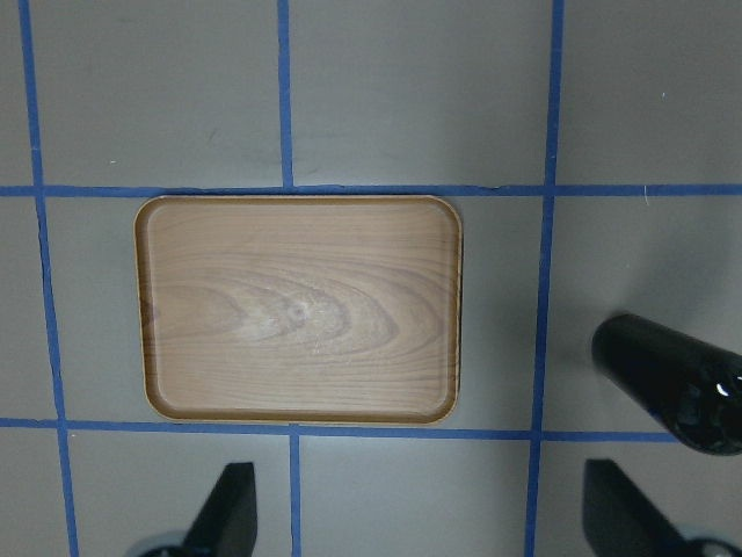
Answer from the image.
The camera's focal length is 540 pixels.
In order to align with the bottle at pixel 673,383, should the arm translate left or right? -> Right
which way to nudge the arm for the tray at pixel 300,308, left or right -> Left
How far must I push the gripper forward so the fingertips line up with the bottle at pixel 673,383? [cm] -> 21.1 centimetres
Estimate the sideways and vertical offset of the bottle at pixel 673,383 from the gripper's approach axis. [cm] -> 19.6 centimetres right, 3.7 centimetres down
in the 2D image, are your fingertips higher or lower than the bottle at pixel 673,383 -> Lower
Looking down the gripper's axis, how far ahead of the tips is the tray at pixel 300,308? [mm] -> 364 millimetres
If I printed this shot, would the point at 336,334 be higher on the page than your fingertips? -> Yes
